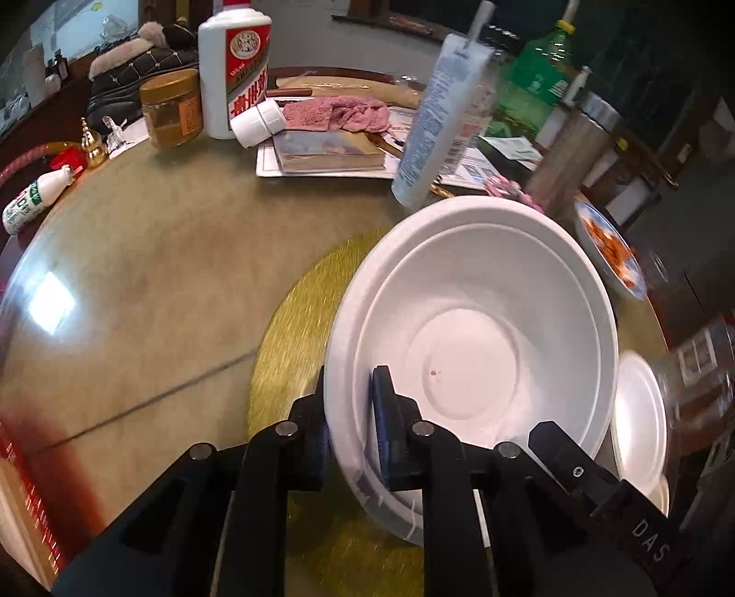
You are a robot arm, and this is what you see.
Q: So is the pink cloth located at (340, 111) further from the camera than 400 mm, would you say?
A: No.
Q: So is the leaning tube located at (440, 120) further from the camera than 73 mm, would you say?
A: Yes.
Q: So is the book located at (331, 150) further from the camera than 110 mm, would you say?
A: Yes.
